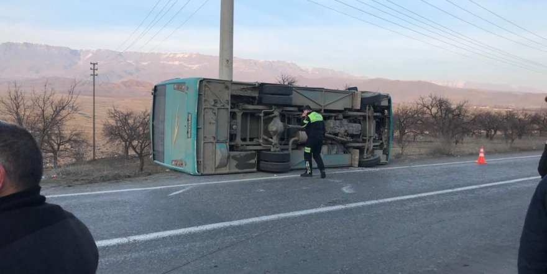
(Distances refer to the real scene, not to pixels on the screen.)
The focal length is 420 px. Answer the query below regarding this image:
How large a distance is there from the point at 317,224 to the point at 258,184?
293 centimetres

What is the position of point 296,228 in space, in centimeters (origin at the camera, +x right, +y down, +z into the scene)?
(32, 124, 573)

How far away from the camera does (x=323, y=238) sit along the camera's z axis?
5359 mm

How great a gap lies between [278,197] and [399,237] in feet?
8.33

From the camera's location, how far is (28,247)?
1.44 m

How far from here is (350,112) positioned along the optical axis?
12.5m

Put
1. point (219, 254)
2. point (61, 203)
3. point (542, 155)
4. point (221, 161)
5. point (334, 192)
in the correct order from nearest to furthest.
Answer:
1. point (542, 155)
2. point (219, 254)
3. point (61, 203)
4. point (334, 192)
5. point (221, 161)

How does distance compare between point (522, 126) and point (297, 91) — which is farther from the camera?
point (522, 126)

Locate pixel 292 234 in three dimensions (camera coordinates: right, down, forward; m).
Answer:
(0.25, 1.26, 5.45)

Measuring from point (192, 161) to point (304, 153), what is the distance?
8.68 feet

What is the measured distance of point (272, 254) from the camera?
4715 millimetres

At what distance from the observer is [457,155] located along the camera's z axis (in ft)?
57.0

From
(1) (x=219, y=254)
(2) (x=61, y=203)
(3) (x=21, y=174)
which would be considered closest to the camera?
(3) (x=21, y=174)

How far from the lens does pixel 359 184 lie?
9125 mm

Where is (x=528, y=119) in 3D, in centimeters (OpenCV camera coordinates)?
(1837, -128, 3028)

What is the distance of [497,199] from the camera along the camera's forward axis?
8242 mm

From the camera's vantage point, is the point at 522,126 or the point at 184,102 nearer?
the point at 184,102

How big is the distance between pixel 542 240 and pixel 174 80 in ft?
30.5

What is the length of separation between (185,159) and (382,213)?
480 cm

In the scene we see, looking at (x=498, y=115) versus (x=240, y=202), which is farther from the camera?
(x=498, y=115)

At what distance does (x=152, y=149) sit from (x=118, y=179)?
6.37 feet

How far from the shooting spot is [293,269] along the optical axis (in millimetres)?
4312

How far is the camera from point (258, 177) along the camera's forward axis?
9.69 metres
